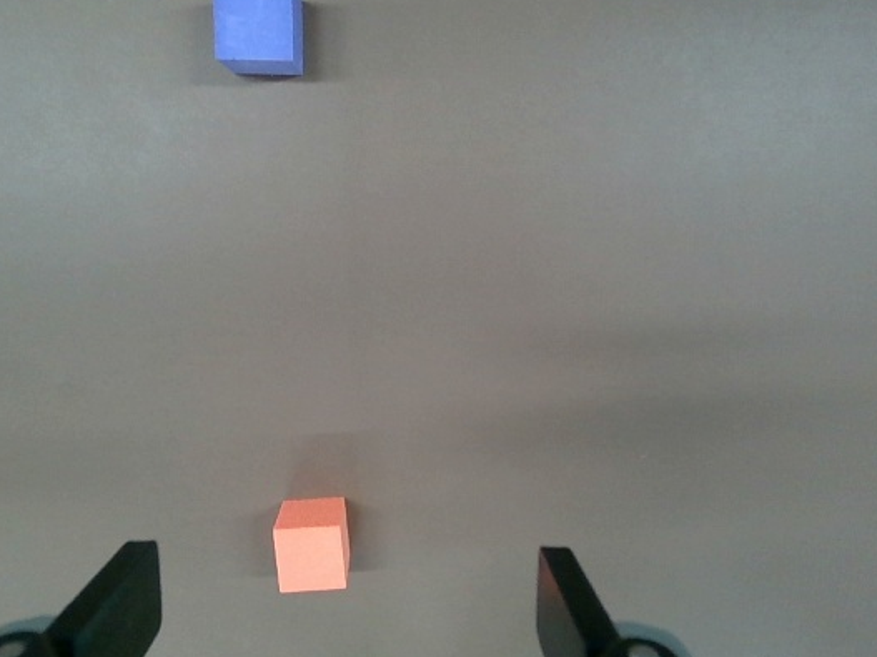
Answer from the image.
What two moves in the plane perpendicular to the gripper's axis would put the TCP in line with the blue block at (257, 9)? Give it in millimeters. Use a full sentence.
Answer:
Aligning the claw with the blue block at (257, 9) in the tool frame takes 91 mm left and 258 mm up.
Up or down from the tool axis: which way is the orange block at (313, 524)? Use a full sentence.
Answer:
In the tool frame, the vertical direction toward the orange block at (313, 524) is down.
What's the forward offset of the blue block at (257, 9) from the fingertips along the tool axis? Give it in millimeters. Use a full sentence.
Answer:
The remaining forward travel before the fingers are even with the blue block at (257, 9) is 350 mm.
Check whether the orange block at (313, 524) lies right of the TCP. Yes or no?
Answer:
No.
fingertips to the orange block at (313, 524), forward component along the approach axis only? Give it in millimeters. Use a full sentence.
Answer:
The along-axis distance from the fingertips to the orange block at (313, 524) works out to 401 mm.
